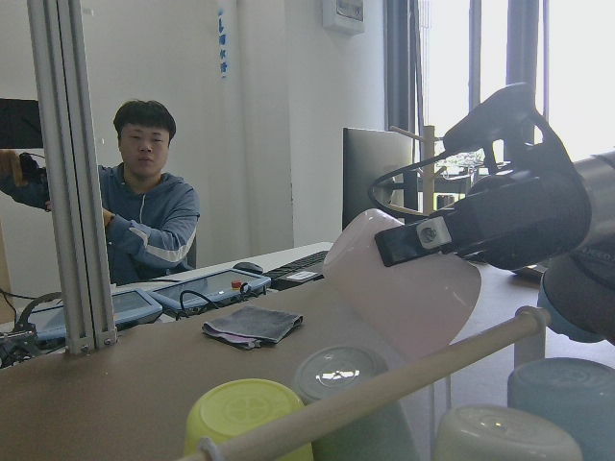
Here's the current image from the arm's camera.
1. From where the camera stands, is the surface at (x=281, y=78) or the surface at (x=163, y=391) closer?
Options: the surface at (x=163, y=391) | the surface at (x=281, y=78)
the surface at (x=163, y=391)
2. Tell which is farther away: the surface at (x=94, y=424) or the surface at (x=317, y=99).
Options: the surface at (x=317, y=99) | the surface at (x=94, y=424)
the surface at (x=317, y=99)
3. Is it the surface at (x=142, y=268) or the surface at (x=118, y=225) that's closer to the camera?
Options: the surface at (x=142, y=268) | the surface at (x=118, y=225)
the surface at (x=118, y=225)
